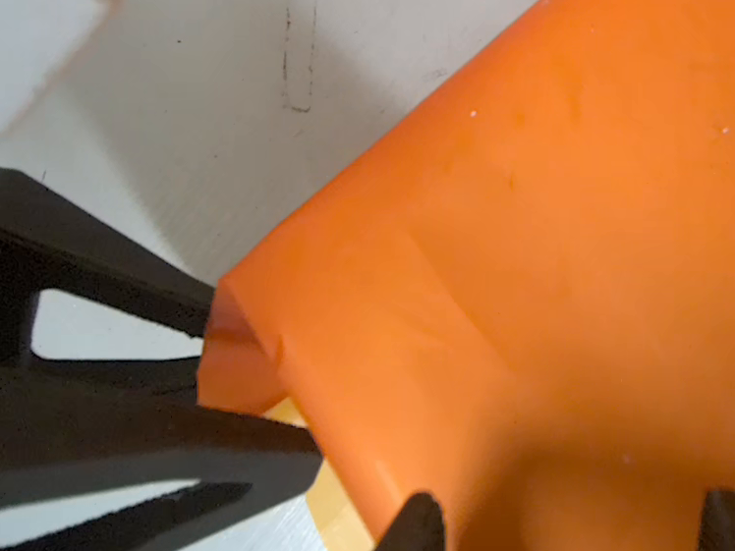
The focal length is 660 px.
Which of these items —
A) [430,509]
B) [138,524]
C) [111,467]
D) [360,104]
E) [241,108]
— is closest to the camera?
[430,509]

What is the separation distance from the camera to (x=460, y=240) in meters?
0.12

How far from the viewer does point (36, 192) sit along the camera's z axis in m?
0.17

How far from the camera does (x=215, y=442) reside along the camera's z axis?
0.508ft

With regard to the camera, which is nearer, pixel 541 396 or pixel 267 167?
pixel 541 396

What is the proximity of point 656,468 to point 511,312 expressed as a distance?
33mm

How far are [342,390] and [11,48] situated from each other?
0.227 ft

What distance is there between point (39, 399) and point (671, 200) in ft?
0.38

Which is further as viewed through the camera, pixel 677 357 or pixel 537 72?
pixel 537 72

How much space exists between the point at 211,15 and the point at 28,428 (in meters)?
0.18

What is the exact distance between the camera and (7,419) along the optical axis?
0.449 ft

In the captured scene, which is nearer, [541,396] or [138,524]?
[541,396]

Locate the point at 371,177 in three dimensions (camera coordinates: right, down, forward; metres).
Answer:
(0.002, -0.018, 0.134)

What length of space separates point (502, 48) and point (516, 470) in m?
0.07

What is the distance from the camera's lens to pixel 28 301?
0.17 m

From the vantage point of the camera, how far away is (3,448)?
5.28 inches

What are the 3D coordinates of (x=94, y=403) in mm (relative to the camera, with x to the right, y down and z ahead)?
(-46, 20, 146)

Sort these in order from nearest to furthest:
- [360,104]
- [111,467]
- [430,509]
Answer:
1. [430,509]
2. [111,467]
3. [360,104]

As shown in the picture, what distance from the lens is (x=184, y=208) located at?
10.31 inches

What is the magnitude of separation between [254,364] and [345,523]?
81 millimetres

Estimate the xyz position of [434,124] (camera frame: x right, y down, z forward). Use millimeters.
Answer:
(13, -28, 129)

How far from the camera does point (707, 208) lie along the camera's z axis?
0.322 ft

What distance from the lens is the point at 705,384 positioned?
0.311ft
